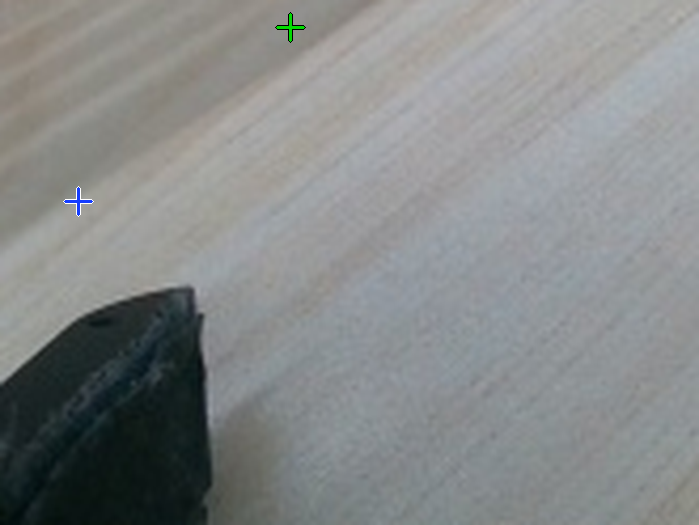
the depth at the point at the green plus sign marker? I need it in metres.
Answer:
0.138
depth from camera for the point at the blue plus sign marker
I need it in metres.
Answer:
0.127
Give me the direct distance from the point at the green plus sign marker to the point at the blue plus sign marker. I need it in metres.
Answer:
0.039
